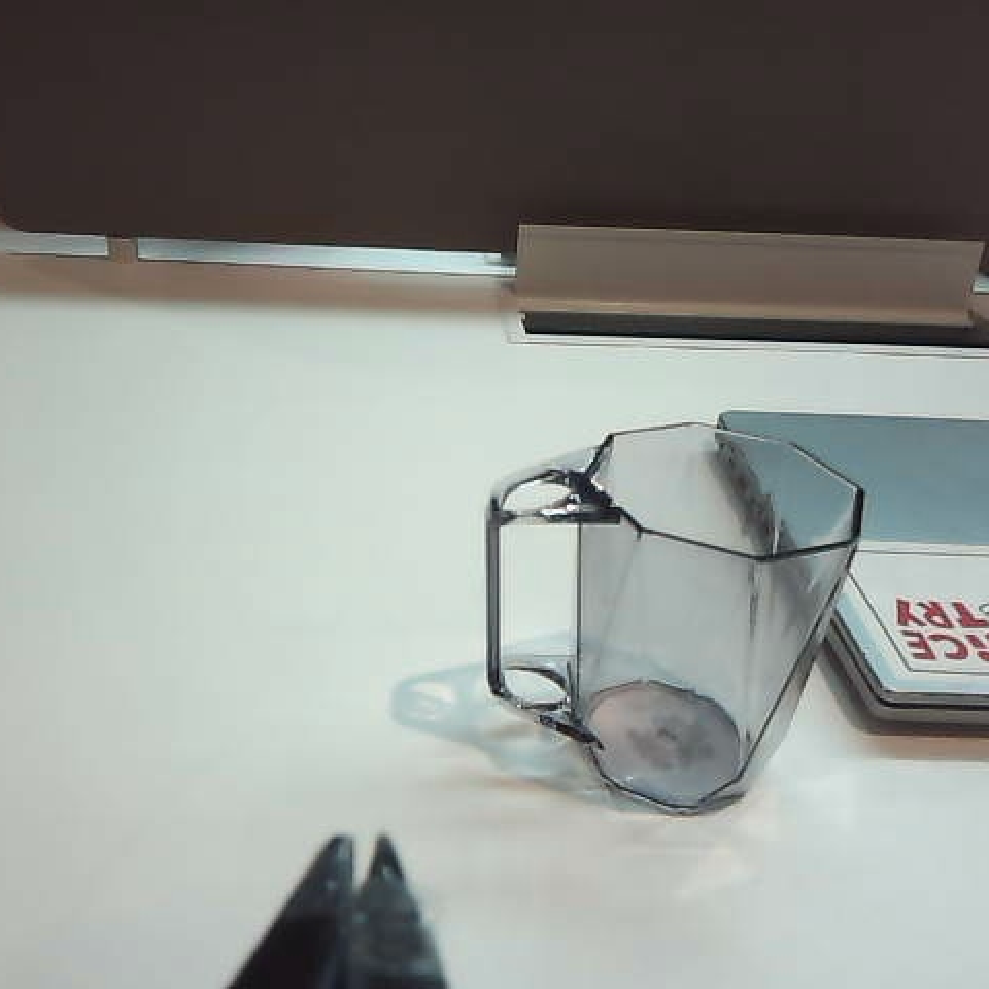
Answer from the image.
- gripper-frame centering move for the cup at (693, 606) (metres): right by 0.074 / down by 0.071
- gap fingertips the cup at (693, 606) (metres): 0.178
